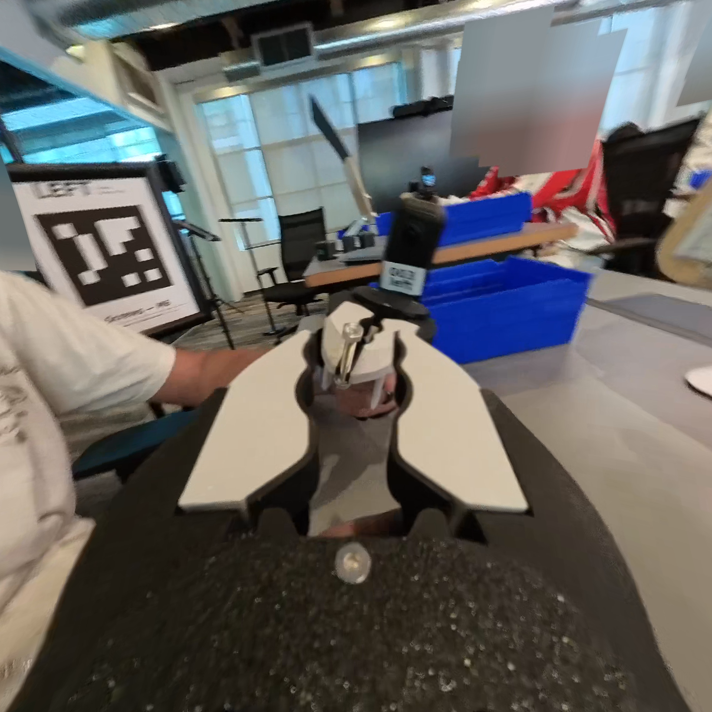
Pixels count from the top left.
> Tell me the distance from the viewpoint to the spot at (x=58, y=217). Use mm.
484 mm
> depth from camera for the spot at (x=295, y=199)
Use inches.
188.3 in
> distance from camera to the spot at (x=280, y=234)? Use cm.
262.2 cm
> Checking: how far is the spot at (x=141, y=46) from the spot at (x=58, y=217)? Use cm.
502.6 cm
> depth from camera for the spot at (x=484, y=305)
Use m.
0.394 m
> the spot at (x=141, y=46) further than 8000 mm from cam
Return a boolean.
False
